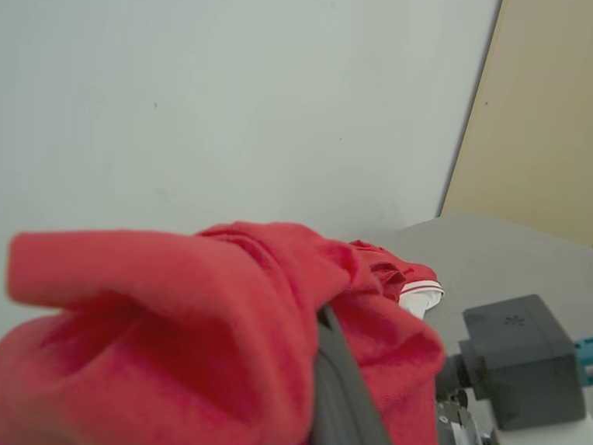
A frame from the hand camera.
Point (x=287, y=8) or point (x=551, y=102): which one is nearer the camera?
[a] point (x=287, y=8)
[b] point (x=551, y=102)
a
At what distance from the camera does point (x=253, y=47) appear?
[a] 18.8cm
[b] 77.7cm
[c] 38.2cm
b
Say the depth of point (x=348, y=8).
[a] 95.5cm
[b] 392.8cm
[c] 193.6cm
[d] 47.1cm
a
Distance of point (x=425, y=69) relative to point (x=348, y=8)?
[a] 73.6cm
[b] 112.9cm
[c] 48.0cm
c
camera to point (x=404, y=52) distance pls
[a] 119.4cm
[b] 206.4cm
a
